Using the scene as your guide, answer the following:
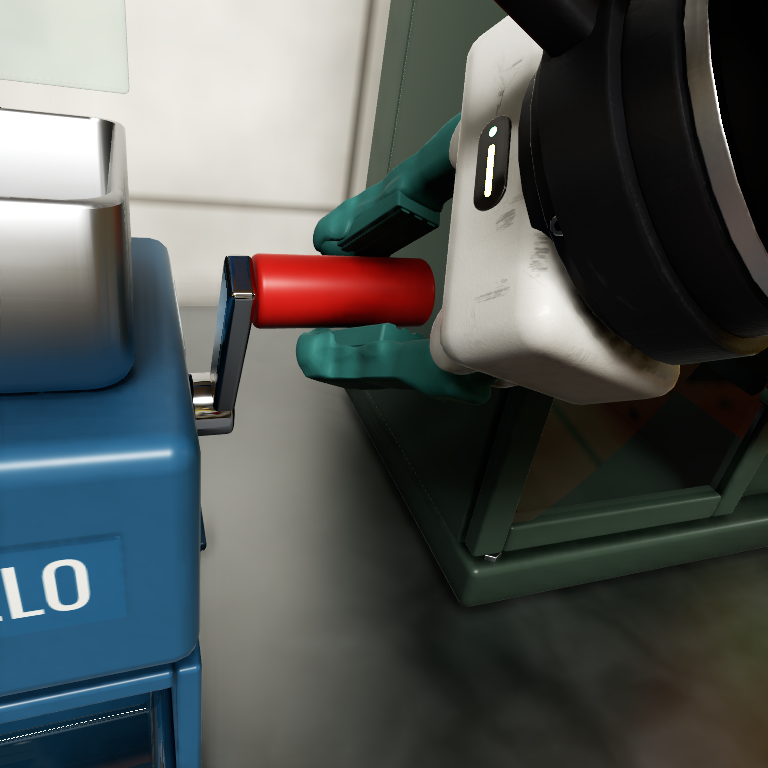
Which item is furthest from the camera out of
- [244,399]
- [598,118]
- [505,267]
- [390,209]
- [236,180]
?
[236,180]

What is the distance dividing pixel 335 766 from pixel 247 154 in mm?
483

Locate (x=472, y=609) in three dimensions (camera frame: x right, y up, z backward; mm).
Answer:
(48, -123, -333)

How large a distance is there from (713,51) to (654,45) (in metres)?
0.051

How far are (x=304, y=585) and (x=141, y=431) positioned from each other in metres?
0.206

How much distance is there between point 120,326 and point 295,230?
0.470m

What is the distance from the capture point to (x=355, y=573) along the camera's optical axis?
342 millimetres

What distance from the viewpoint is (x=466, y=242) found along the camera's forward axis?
0.116 metres

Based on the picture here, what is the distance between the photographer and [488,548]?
0.318m

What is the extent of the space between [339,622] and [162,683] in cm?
13.7

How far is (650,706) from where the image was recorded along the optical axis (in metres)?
0.298

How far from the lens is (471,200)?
11.8 cm

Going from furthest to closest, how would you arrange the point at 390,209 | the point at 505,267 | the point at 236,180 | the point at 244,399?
the point at 236,180, the point at 244,399, the point at 390,209, the point at 505,267

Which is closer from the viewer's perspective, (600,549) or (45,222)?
(45,222)

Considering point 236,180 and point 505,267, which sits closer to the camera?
point 505,267

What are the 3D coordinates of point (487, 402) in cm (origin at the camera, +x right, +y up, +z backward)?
(5.0, -0.9, -29.4)

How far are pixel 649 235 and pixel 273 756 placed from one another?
0.254 m

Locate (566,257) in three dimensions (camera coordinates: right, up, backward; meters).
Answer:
(0.029, 0.020, -0.099)

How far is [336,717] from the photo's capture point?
0.270 meters

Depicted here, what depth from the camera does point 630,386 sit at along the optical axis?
0.119 meters

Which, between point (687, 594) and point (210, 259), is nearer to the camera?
point (687, 594)

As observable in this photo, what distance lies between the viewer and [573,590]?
0.356 meters

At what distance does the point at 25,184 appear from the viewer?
0.220m
